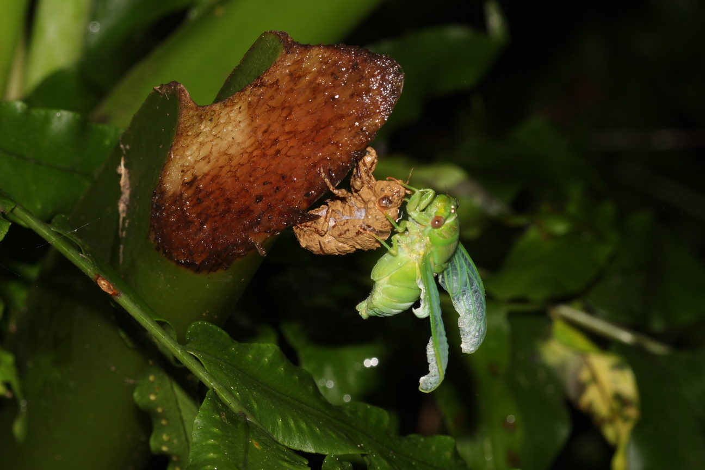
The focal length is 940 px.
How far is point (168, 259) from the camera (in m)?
0.190
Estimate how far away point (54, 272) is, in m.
0.215
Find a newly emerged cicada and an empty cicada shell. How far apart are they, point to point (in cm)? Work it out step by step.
Newly emerged cicada: at (419, 272), depth ~ 21.3 cm
Empty cicada shell: at (353, 214), depth ~ 19.4 cm
Difference in the image plane ~ 2.0 cm
Depth difference = 21.3 - 19.4 = 1.9 cm
Distance = sqrt(difference in the image plane**2 + depth difference**2) = sqrt(2.0**2 + 1.9**2) = 2.8 cm
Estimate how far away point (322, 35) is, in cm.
27.8
